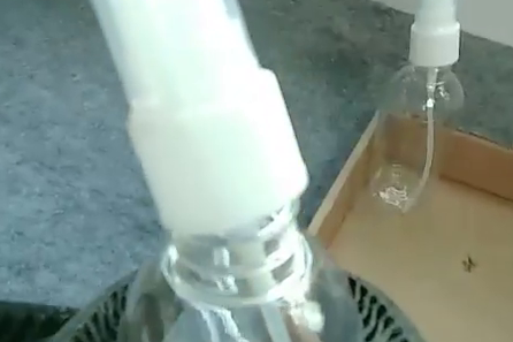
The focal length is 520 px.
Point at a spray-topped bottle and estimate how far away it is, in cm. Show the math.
Pixel: (425, 92)
Opposite edges: (390, 80), (463, 102)
Size in pixels = sqrt((463 - 390)^2 + (102 - 80)^2) = 76 px
Physical size ≈ 4.1 cm
Distance = focal length * physical size / size in pixels = 520 * 4.1 / 76 = 28.1 cm
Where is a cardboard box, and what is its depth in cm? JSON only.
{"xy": [500, 267], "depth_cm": 30.2}
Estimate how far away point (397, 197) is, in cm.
33.2
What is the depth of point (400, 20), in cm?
45.2
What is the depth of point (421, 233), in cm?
31.8
